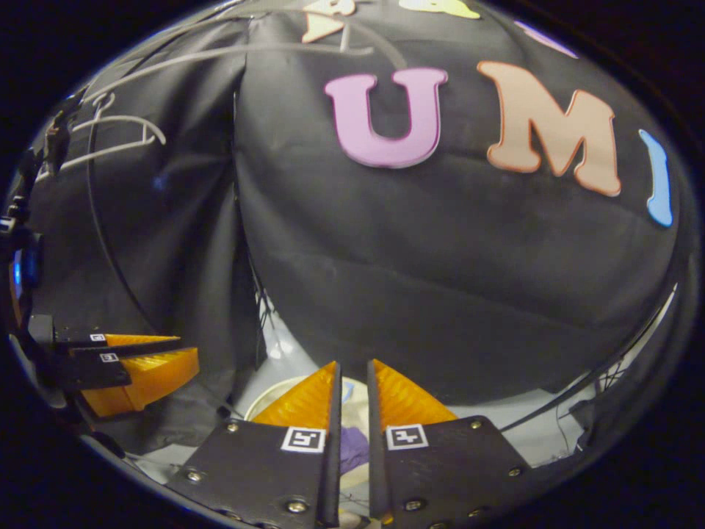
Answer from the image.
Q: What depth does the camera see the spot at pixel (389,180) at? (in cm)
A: Around 50.6 cm.
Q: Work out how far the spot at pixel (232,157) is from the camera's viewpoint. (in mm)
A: Looks like 645 mm.
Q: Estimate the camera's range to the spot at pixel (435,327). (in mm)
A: 607 mm from the camera.
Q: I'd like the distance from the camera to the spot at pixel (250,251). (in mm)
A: Roughly 789 mm.
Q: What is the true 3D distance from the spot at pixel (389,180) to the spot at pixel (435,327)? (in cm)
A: approx 45.7 cm
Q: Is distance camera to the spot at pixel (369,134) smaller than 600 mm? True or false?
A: True.
